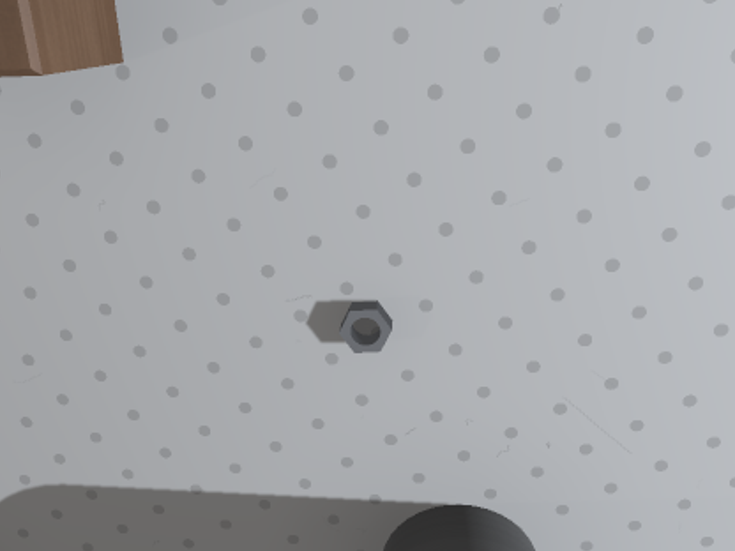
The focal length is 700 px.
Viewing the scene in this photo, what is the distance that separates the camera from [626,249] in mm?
189

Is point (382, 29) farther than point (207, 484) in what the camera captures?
No

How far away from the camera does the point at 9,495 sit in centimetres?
23.0

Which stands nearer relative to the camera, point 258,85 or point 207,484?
point 258,85

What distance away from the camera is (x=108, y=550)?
236mm

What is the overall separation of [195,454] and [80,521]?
0.051 meters

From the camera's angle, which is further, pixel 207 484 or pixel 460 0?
pixel 207 484

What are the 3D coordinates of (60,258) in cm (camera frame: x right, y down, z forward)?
(-8.8, -0.5, 19.9)

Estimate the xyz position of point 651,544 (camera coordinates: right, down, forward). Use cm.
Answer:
(8.9, 8.4, 22.1)

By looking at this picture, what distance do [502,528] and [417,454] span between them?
33 millimetres

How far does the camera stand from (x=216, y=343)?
20.6 cm

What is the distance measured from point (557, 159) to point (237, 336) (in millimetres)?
101

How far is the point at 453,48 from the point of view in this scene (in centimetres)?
17.4

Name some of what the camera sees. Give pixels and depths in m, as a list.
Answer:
- cube (0, 13): 0.133 m
- nut (361, 339): 0.198 m

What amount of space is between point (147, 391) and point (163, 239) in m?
0.050

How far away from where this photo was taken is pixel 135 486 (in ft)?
0.740

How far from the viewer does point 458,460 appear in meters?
0.214

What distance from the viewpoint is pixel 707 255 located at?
0.616 ft
